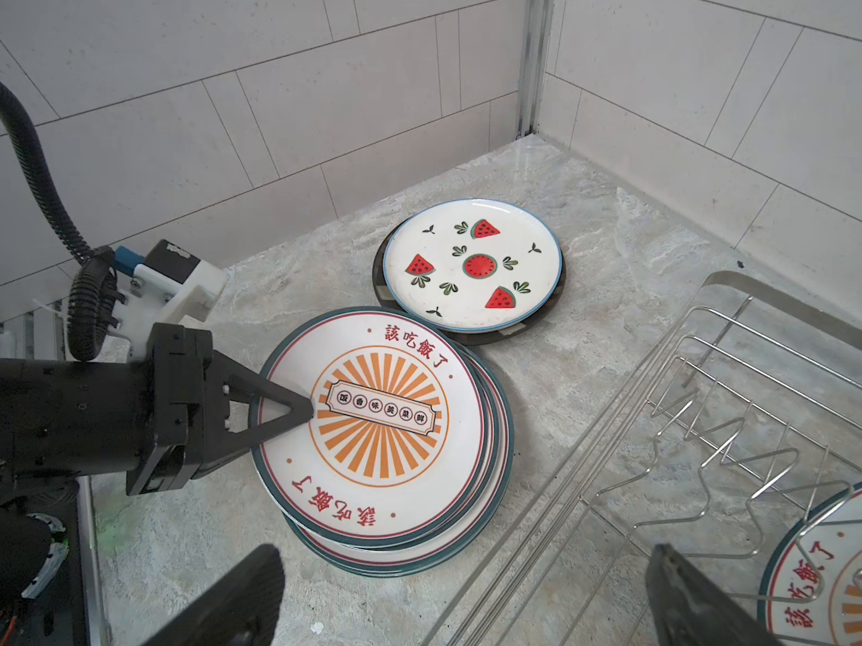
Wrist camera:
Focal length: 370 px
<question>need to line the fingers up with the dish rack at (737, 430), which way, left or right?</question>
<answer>Right.</answer>
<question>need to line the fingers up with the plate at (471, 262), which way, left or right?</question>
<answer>Right.</answer>
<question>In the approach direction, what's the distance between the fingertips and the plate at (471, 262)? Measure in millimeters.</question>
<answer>383 millimeters.</answer>
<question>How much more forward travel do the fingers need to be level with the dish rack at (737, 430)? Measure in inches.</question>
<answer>8.1 inches.</answer>
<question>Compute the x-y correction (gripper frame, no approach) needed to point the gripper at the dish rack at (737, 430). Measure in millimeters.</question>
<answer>258 millimeters right, 120 millimeters down.</answer>
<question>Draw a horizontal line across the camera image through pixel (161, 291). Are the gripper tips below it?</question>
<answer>Yes.</answer>
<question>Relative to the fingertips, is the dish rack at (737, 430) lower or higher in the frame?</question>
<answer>Higher.</answer>
